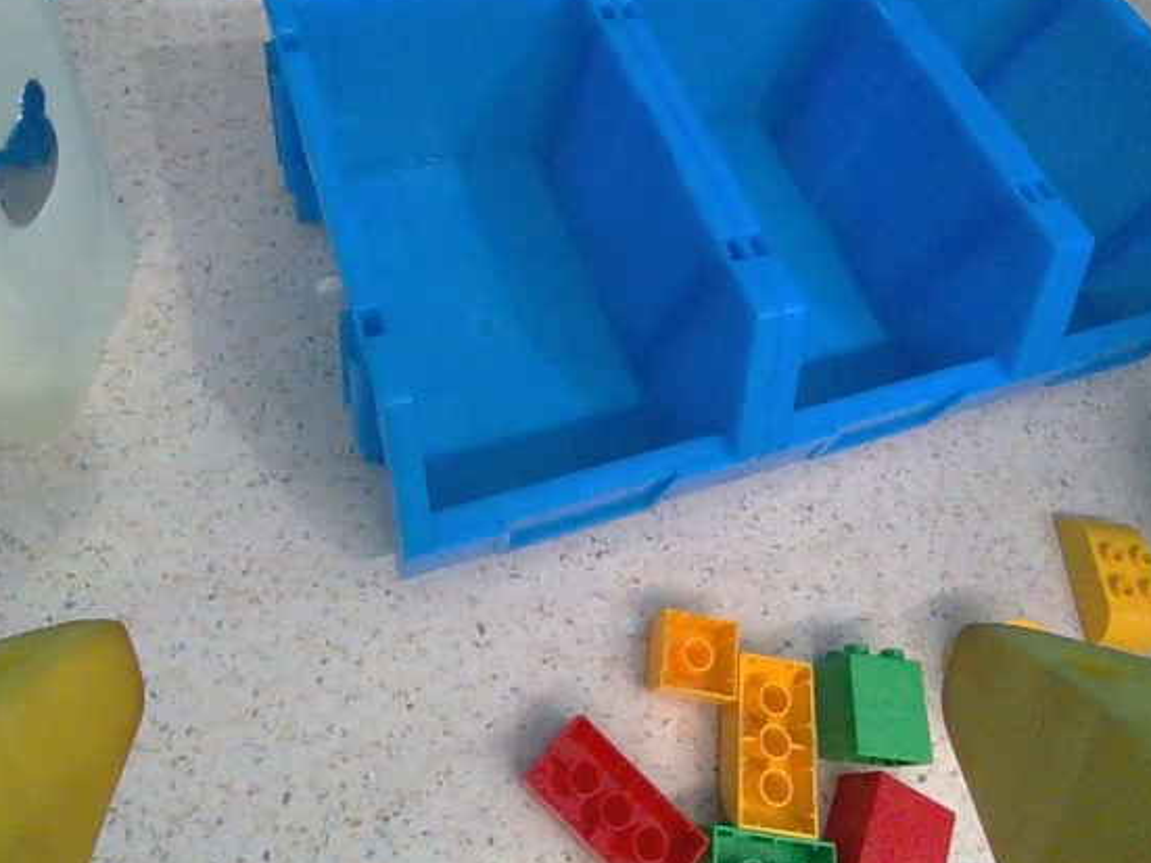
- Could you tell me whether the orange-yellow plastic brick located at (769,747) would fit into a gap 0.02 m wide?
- no
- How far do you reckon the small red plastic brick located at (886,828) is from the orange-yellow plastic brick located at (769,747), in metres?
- about 0.048 m
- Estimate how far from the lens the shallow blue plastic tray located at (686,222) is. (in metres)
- about 0.330 m
